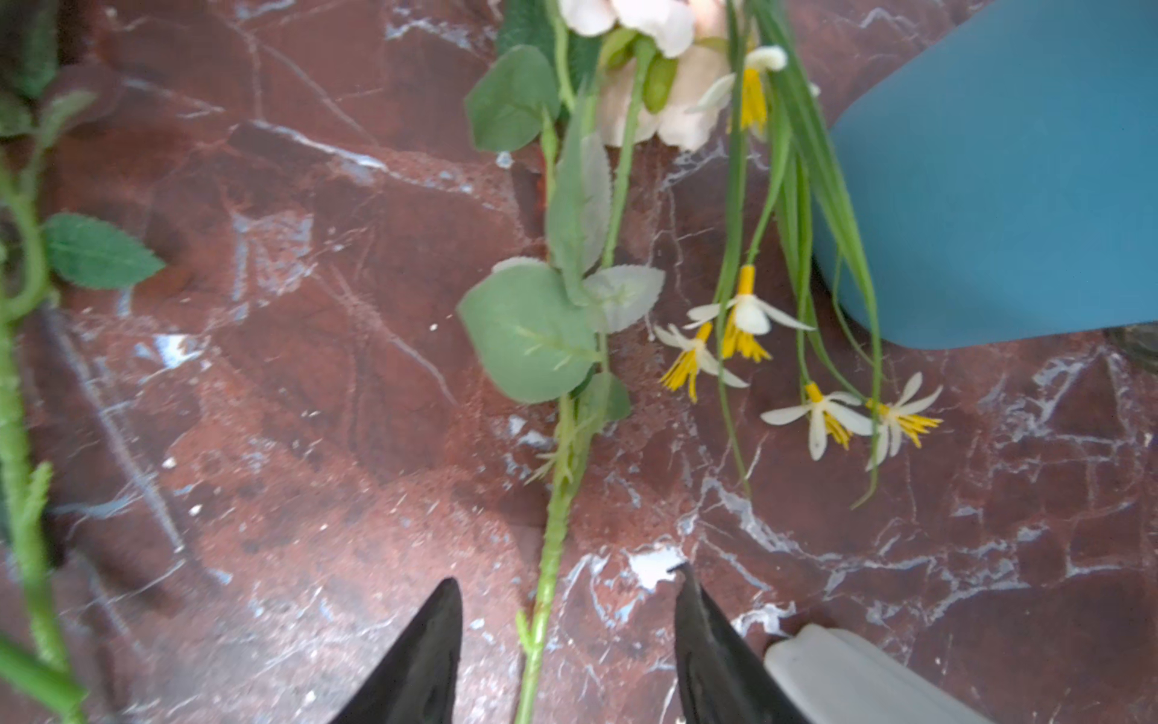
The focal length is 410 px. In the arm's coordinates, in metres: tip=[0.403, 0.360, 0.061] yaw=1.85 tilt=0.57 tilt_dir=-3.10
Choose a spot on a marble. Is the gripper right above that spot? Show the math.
Marble: pixel (283, 441)
Where the gripper would land: (550, 542)
Gap right in the image ≈ -0.086 m
Gap up in the image ≈ 0.030 m
Image right, in the arm's axes = (cos(yaw), sin(yaw)) = (cos(1.85), sin(1.85)) = (-0.276, 0.961)
Image up, in the arm's axes = (-sin(yaw), cos(yaw)) = (-0.961, -0.276)
Move = gap right × image right + gap up × image up = -0.086 × (-0.276, 0.961) + 0.030 × (-0.961, -0.276) = (-0.005, -0.091) m
Goal = tip + move = (0.403, 0.360) + (-0.005, -0.091) = (0.398, 0.269) m
Distance to move = √((-0.005)² + (-0.091)²) = 0.091 m
Lined up (within 0.02 m)? 0.091 ≥ 0.02, so no
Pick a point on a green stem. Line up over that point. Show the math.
Green stem: pixel (645, 49)
Where the gripper would land: (550, 542)
Gap right in the image ≈ 0.026 m
Gap up in the image ≈ 0.144 m
Image right, in the arm's axes = (cos(yaw), sin(yaw)) = (cos(1.85), sin(1.85)) = (-0.276, 0.961)
Image up, in the arm's axes = (-sin(yaw), cos(yaw)) = (-0.961, -0.276)
Move = gap right × image right + gap up × image up = 0.026 × (-0.276, 0.961) + 0.144 × (-0.961, -0.276) = (-0.146, -0.015) m
Goal = tip + move = (0.403, 0.360) + (-0.146, -0.015) = (0.257, 0.345) m
Distance to move = √((-0.146)² + (-0.015)²) = 0.147 m
Already lined up (within 0.02 m)? 0.147 ≥ 0.02, so no
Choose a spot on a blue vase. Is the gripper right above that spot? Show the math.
Blue vase: pixel (999, 146)
Where the gripper would land: (550, 542)
Gap right in the image ≈ 0.105 m
Gap up in the image ≈ 0.103 m
Image right, in the arm's axes = (cos(yaw), sin(yaw)) = (cos(1.85), sin(1.85)) = (-0.276, 0.961)
Image up, in the arm's axes = (-sin(yaw), cos(yaw)) = (-0.961, -0.276)
Move = gap right × image right + gap up × image up = 0.105 × (-0.276, 0.961) + 0.103 × (-0.961, -0.276) = (-0.128, 0.072) m
Goal = tip + move = (0.403, 0.360) + (-0.128, 0.072) = (0.275, 0.432) m
Distance to move = √((-0.128)² + 0.072²) = 0.147 m
Lined up (within 0.02 m)? 0.147 ≥ 0.02, so no
